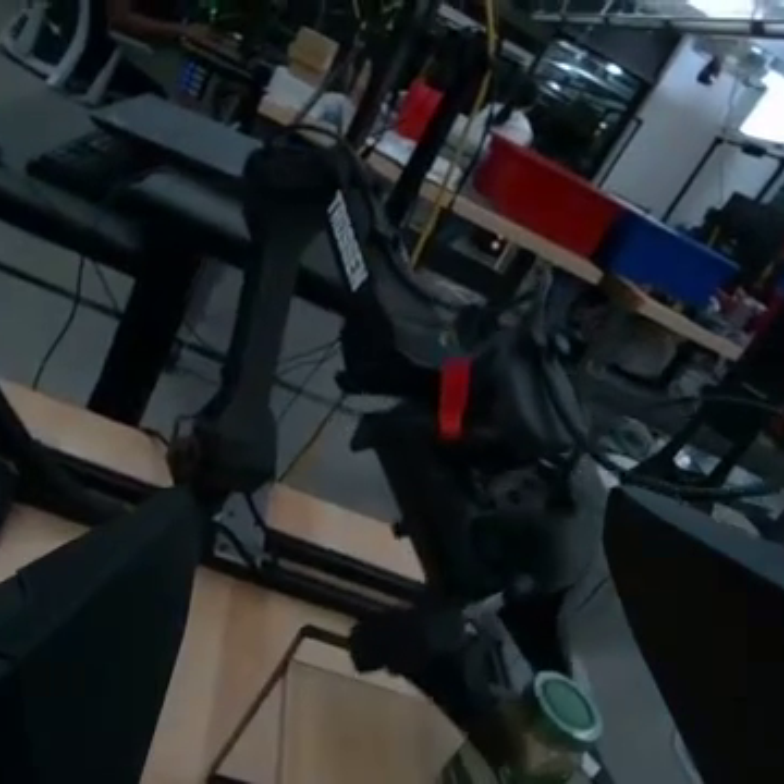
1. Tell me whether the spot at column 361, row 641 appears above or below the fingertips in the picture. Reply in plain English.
The spot at column 361, row 641 appears below the fingertips in the picture.
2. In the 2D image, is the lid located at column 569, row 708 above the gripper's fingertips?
No.
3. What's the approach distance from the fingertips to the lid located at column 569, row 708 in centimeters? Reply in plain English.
Estimated 21.4 cm.
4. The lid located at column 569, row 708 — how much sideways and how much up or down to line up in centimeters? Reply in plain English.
Roughly 12.0 cm right and 24.9 cm down.
